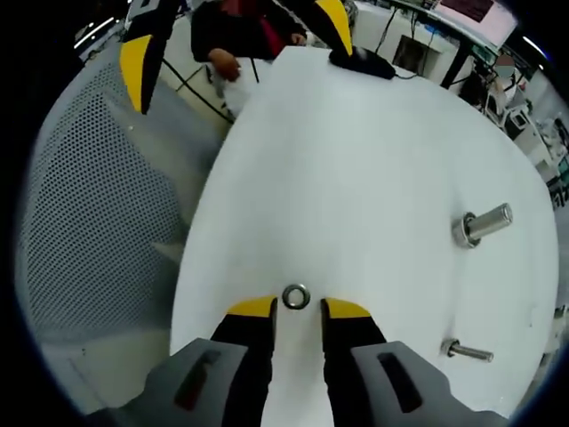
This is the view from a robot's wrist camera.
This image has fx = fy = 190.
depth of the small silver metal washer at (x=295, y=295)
The depth is 12 centimeters.
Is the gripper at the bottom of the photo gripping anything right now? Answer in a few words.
No, its fingers are open
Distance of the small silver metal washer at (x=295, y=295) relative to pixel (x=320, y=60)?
33 centimeters or so.
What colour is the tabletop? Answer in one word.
White
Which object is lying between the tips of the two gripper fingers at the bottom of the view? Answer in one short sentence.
A small metal ring, like a nut or washer, lies between the fingertips.
